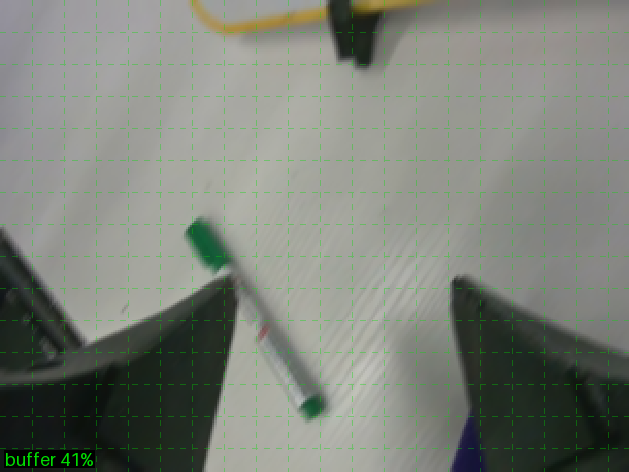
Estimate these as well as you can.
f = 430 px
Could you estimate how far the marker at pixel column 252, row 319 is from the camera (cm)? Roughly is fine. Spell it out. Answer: Twenty-four centimetres.
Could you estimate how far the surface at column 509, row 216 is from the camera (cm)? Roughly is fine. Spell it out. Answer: Nineteen centimetres.
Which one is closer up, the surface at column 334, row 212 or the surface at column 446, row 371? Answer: The surface at column 446, row 371.
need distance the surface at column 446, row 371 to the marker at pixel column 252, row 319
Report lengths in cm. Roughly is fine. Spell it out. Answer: Eleven centimetres.
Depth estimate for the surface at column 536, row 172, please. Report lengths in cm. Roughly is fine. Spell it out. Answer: Nineteen centimetres.
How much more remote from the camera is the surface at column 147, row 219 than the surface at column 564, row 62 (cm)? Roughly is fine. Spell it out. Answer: Twelve centimetres.
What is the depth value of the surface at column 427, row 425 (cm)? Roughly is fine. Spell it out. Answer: Eighteen centimetres.
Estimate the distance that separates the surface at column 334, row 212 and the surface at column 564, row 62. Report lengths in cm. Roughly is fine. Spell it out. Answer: Thirteen centimetres.
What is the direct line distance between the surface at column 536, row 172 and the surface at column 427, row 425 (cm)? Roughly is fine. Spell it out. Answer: Twelve centimetres.
